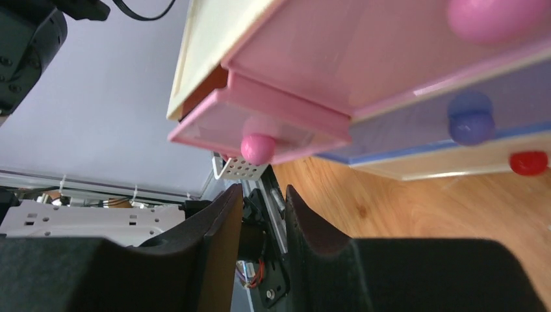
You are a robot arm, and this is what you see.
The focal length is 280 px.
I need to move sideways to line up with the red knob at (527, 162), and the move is 16.3 cm right.
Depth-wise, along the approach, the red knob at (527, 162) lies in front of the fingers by 2.5 cm.
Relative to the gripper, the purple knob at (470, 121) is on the right.
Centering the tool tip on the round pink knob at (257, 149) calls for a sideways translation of 0.2 cm left.
